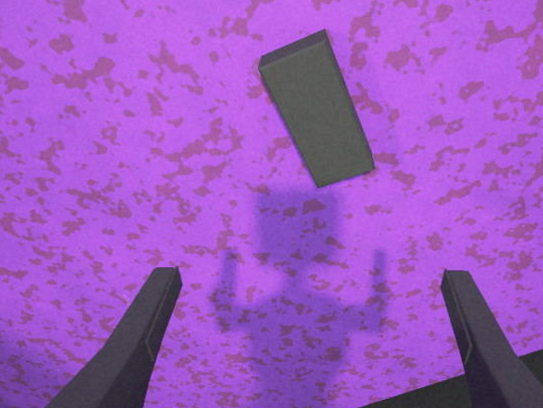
> For the log: distance between the block at (317, 109) and point (146, 135) in mm? A rough figure will do. Number only.
106
> how far behind point (414, 211), depth-wise, is point (77, 317) in mm? A rough figure will do. Number only.
93
> Report the depth value at the block at (317, 109). Give it in mm. A rough figure will do. Number only.
216
> Could you figure out which of point (290, 76) and point (152, 169) is farther away?
point (152, 169)
